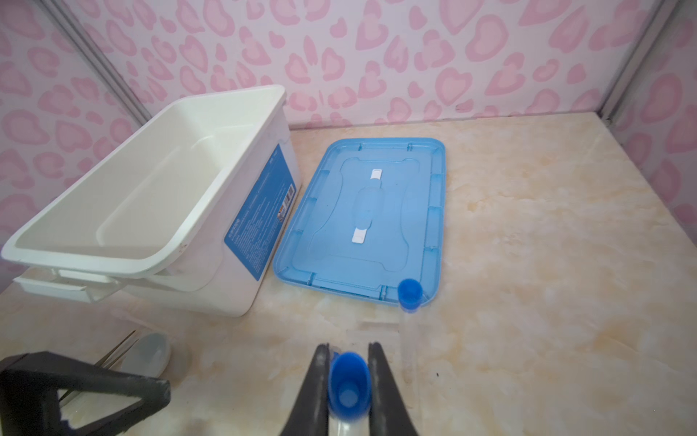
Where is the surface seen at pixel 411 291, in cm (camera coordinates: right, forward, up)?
(4.2, 15.8, -4.4)

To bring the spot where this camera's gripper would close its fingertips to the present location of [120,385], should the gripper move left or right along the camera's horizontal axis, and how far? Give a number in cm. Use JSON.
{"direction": "left", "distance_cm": 13.9}

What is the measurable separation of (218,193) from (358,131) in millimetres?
410

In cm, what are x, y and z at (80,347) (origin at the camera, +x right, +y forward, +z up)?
(-40.4, 36.9, -18.2)

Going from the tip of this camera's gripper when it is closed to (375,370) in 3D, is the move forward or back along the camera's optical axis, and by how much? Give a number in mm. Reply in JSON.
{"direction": "back", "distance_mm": 17}

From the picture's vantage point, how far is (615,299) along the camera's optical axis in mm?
275

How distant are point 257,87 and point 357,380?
1.447 feet

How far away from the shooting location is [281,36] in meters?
0.536

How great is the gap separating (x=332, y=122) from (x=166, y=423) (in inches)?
24.27

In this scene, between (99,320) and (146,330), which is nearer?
(146,330)

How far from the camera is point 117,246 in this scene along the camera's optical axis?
1.165ft

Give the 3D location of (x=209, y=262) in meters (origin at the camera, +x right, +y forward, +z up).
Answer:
(-0.147, 0.261, -0.044)

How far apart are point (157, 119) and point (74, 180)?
458 millimetres

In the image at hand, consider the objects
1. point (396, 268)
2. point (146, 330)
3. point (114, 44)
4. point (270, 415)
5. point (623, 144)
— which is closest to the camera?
point (270, 415)

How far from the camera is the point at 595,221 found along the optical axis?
0.336 metres

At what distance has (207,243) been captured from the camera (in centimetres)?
25.5

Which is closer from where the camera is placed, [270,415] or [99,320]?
[270,415]

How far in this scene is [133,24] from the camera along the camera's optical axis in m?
0.586

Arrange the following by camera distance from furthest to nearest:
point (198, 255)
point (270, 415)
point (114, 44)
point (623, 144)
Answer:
point (114, 44) > point (623, 144) > point (270, 415) > point (198, 255)

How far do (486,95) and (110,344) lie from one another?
0.796 m

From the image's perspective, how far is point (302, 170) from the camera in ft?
1.758

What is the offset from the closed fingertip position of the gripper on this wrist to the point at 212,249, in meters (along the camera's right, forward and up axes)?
(-0.144, 0.170, 0.019)

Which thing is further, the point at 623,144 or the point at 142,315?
the point at 623,144

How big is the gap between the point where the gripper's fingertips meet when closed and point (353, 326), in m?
0.231

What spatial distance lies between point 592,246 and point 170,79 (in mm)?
958

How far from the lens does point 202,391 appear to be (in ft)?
0.979

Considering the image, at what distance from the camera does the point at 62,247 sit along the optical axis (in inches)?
11.84
